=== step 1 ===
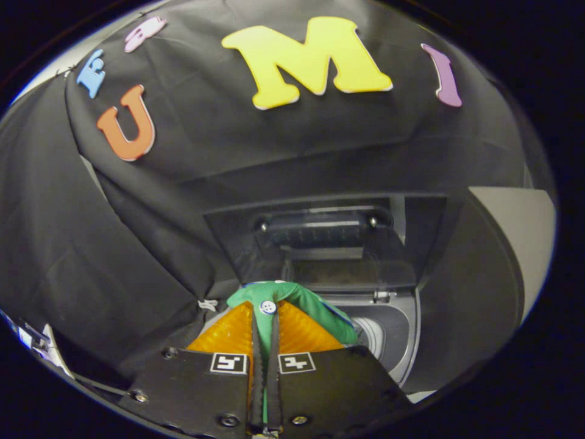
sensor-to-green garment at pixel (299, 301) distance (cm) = 14.3
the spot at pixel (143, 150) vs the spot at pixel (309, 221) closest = spot at pixel (309, 221)
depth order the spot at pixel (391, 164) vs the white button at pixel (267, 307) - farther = spot at pixel (391, 164)
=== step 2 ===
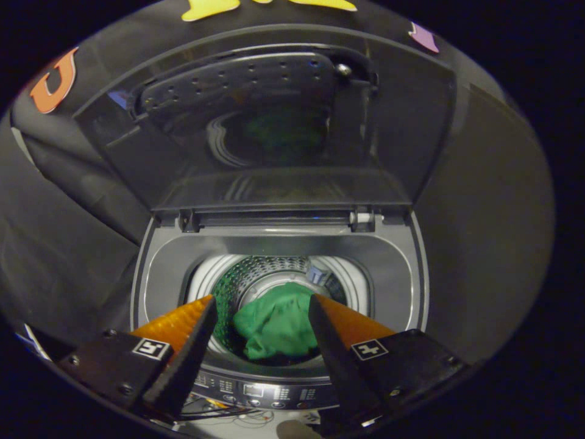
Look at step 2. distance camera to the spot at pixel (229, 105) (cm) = 12.2
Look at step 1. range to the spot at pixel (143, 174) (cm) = 54.9
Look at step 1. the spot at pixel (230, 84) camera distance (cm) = 36.0
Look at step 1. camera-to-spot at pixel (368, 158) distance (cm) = 47.7
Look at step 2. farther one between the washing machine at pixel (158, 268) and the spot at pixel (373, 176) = washing machine at pixel (158, 268)
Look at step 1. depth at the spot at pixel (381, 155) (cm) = 46.6
